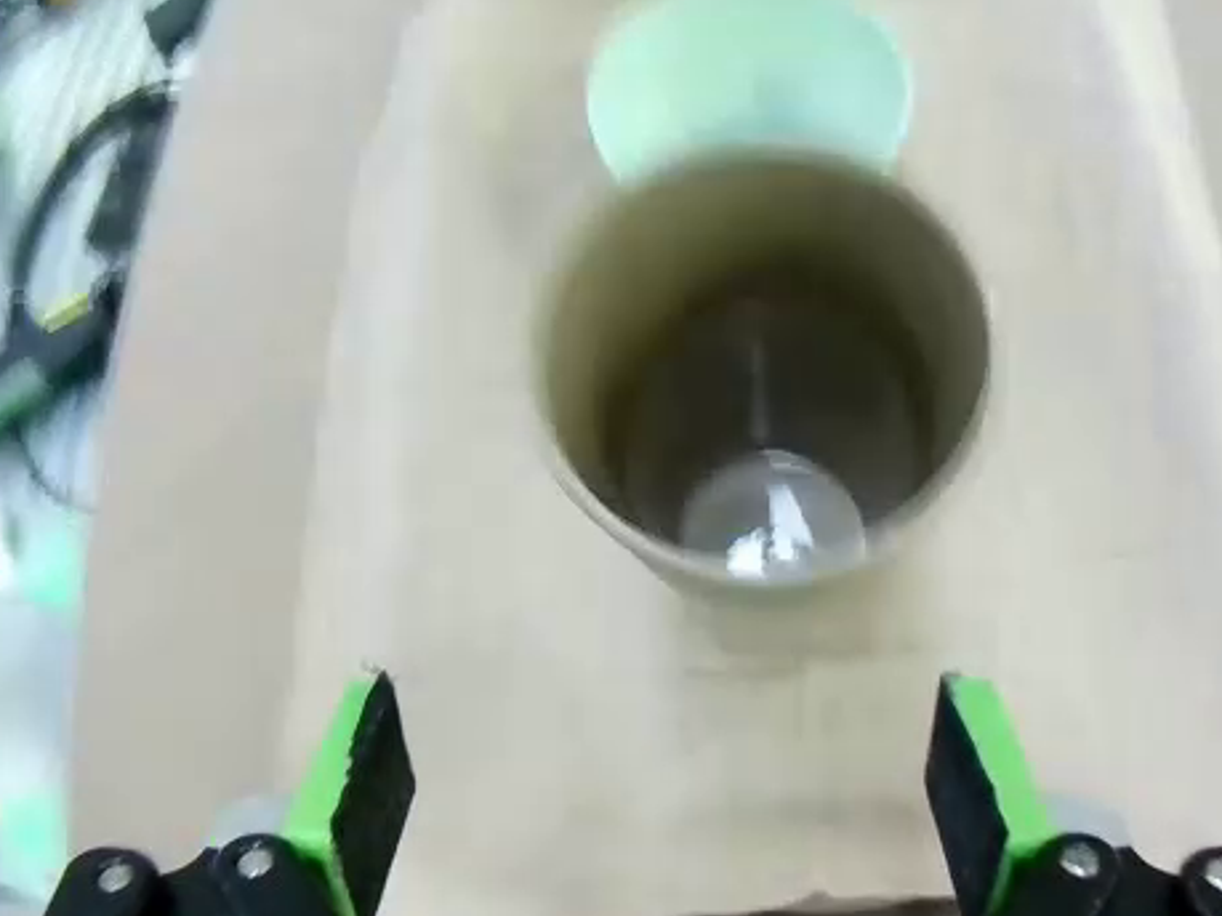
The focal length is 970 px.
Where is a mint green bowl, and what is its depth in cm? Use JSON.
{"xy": [749, 73], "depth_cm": 34.6}
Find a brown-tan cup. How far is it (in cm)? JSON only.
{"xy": [760, 374], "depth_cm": 26.6}
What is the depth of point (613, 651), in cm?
31.6
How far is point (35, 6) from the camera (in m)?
0.738
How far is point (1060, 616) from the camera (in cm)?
29.5
